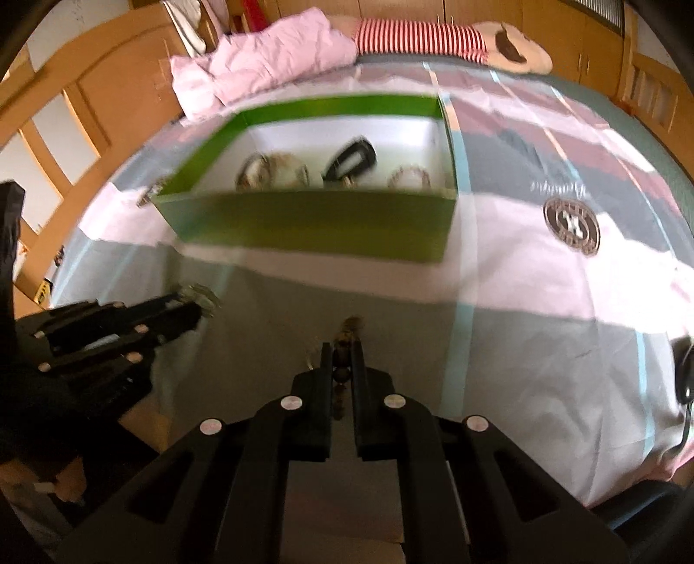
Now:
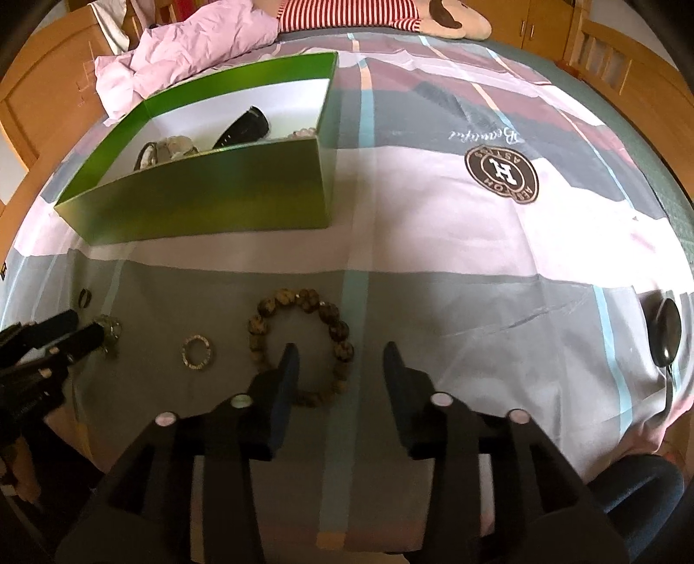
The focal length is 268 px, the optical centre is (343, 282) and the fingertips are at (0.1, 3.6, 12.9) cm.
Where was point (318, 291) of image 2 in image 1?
[434, 320]
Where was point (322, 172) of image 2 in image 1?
[451, 225]
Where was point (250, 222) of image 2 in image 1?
[367, 250]
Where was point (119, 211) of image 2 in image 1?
[224, 218]
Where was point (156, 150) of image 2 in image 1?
[268, 165]
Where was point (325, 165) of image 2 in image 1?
[453, 215]
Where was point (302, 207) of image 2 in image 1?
[420, 245]
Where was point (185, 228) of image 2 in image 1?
[298, 245]
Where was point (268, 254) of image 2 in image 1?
[388, 281]
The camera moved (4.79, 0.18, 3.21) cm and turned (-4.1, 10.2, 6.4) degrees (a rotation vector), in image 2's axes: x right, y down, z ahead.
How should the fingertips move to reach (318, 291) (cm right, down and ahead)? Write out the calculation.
In image 1: (434, 320)
Lens distortion: too large to triangulate
Depth by eye: about 15.8 cm
Right of the camera = (x - centre x) * depth / focal length = (318 - 343) * 15.8 / 268 = -1.5 cm
Down from the camera = (y - centre y) * depth / focal length = (291 - 282) * 15.8 / 268 = 0.5 cm
Offset = (right, down, depth) - fingertips = (-1.5, 0.5, 15.8) - (0.1, 3.6, 12.9) = (-1.6, -3.1, 2.9) cm
Would closing now pinch that exact spot? no
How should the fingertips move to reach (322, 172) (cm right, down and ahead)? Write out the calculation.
In image 1: (451, 225)
Lens distortion: too large to triangulate
Depth by eye: about 13.8 cm
Right of the camera: about -1.2 cm
Down from the camera: about -6.0 cm
Offset = (right, down, depth) - fingertips = (-1.2, -6.0, 13.8) - (0.1, 3.6, 12.9) = (-1.3, -9.6, 0.9) cm
Would closing now pinch that exact spot? no
